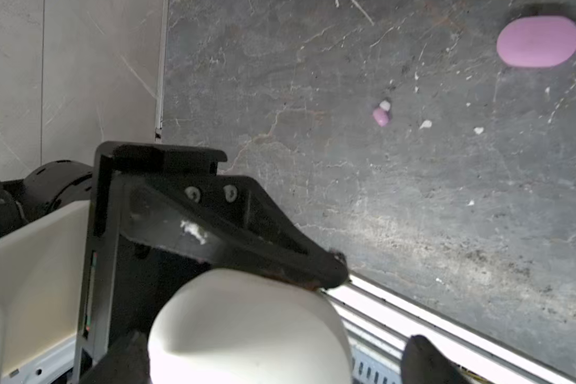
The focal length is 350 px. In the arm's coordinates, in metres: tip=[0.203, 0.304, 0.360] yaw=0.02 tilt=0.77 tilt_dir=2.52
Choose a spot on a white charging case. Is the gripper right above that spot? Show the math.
White charging case: at (251, 362)
Where the gripper would land: (279, 344)
Offset right in the image ≈ -0.007 m
Offset up in the image ≈ -0.006 m
Image right, in the arm's axes = (cos(yaw), sin(yaw)) = (cos(0.02), sin(0.02)) = (1.000, 0.020)
Image up, in the arm's axes = (-sin(yaw), cos(yaw)) = (-0.020, 1.000)
Move = offset right × image right + offset up × image up = -0.007 × (1.000, 0.020) + (-0.006) × (-0.020, 1.000) = (-0.007, -0.006) m
New position = tip + move = (0.203, 0.304) + (-0.007, -0.006) = (0.196, 0.298) m
Distance to move = √((-0.007)² + (-0.006)²) = 0.009 m
Lined up (within 0.02 m)? 0.009 < 0.02, so yes
